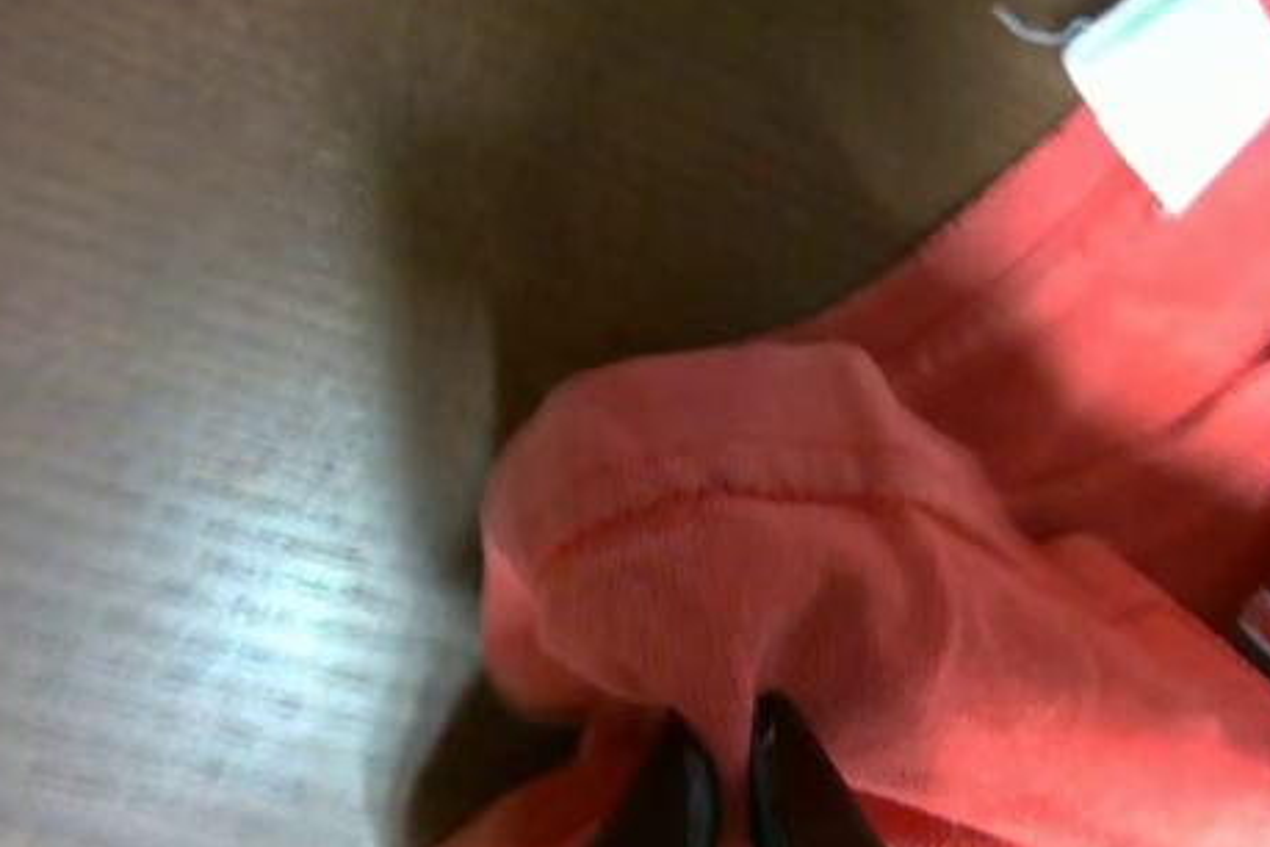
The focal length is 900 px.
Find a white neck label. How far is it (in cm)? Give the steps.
Location: (1185, 78)
Edge pixels: (1110, 137), (1269, 17)
Apparent size = √((1269 − 1110)² + (137 − 17)²) = 199 px
Physical size ≈ 3.6 cm
Distance from the camera = focal length × physical size / apparent size = 900 × 3.6 / 199 = 16.3 cm
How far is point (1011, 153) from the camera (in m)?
0.150
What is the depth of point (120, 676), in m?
0.133
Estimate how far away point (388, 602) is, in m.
0.140
